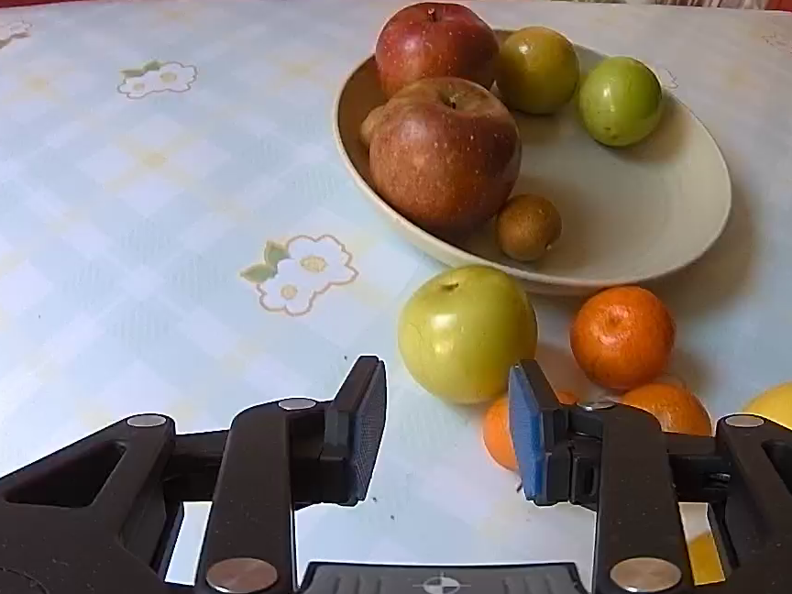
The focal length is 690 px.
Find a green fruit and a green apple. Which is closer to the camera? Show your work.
Green fruit: at (535, 60), depth ≈ 35.7 cm
Green apple: at (468, 325), depth ≈ 21.7 cm
Comparison: 21.7 < 35.7
Closer to the camera: green apple
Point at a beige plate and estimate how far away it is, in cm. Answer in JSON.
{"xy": [642, 209], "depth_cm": 33.3}
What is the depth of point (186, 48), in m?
0.387
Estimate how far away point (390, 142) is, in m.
0.267
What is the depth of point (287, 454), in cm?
8.5
